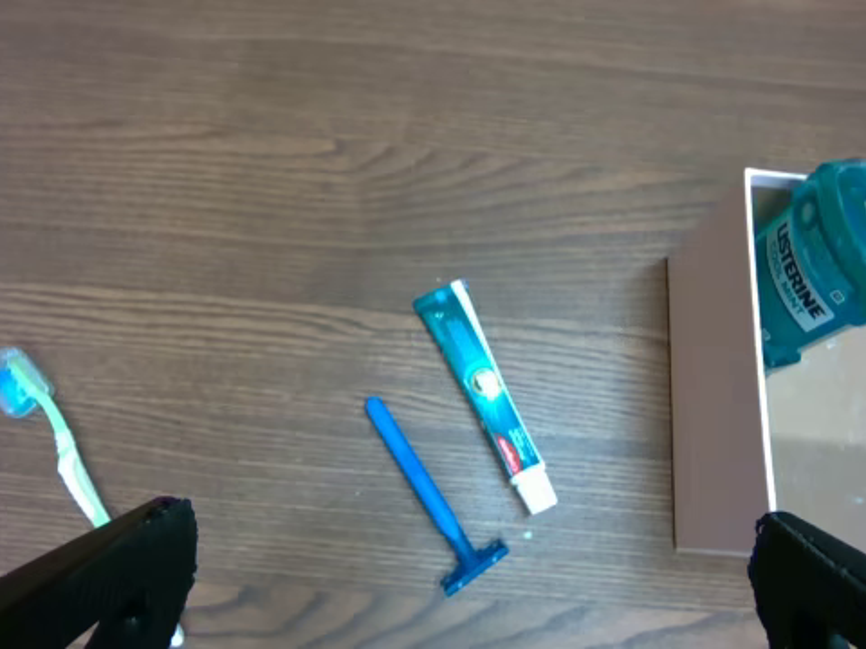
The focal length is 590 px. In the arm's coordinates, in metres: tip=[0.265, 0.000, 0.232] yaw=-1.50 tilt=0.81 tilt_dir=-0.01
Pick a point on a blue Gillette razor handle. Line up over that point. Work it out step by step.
Blue Gillette razor handle: pixel (475, 559)
Going straight down, the gripper lands at: (431, 539)
Offset right in the image ≈ 0.023 m
Offset up in the image ≈ -0.010 m
Image right, in the arm's axes = (cos(yaw), sin(yaw)) = (cos(-1.50), sin(-1.50)) = (0.071, -0.997)
Image up, in the arm's axes = (-sin(yaw), cos(yaw)) = (0.997, 0.071)
Move = offset right * image right + offset up * image up = 0.023 * (0.071, -0.997) + (-0.010) * (0.997, 0.071) = (-0.008, -0.024) m
New position = tip + move = (0.265, 0.000) + (-0.008, -0.024) = (0.257, -0.024) m
Distance to move = sqrt((-0.008)^2 + (-0.024)^2) = 0.025 m
Lined up before the move (within 0.02 m)? 0.025 >= 0.02, so no
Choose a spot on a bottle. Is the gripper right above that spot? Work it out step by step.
Bottle: pixel (843, 258)
Going straight down, the gripper lands at: (431, 539)
Offset right in the image ≈ 0.171 m
Offset up in the image ≈ 0.114 m
Image right, in the arm's axes = (cos(yaw), sin(yaw)) = (cos(-1.50), sin(-1.50)) = (0.071, -0.997)
Image up, in the arm's axes = (-sin(yaw), cos(yaw)) = (0.997, 0.071)
Move = offset right * image right + offset up * image up = 0.171 * (0.071, -0.997) + 0.114 * (0.997, 0.071) = (0.126, -0.162) m
New position = tip + move = (0.265, 0.000) + (0.126, -0.162) = (0.391, -0.162) m
Distance to move = sqrt(0.126^2 + (-0.162)^2) = 0.205 m
Lined up (within 0.02 m)? 0.205 >= 0.02, so no
